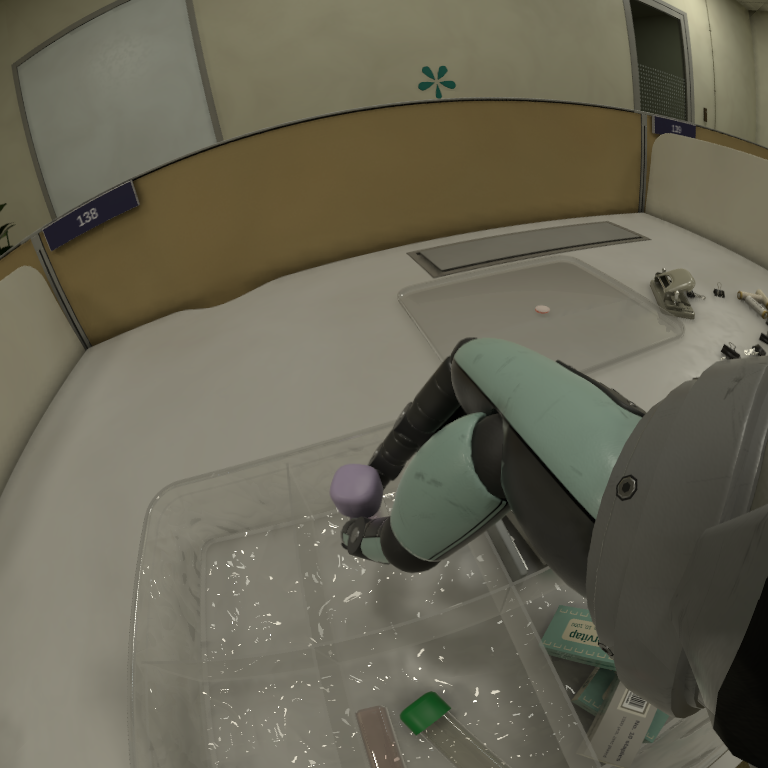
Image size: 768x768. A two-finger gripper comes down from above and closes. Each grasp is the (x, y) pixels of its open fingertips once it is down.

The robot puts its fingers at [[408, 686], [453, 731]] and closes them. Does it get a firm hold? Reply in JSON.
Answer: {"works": true}

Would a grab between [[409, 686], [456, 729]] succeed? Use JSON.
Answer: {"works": true}

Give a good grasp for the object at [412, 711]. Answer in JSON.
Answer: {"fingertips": [[403, 688], [449, 737]]}

